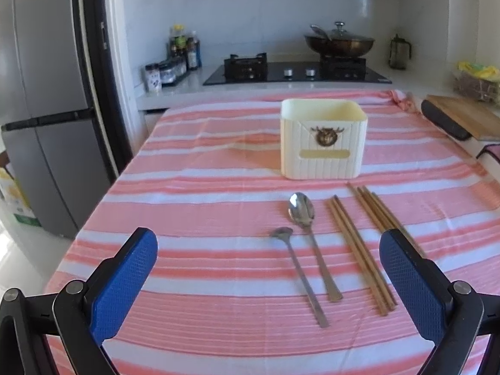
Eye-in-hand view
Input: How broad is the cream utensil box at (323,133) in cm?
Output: 15.6
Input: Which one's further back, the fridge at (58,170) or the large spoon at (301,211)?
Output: fridge
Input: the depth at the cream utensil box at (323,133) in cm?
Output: 45.6
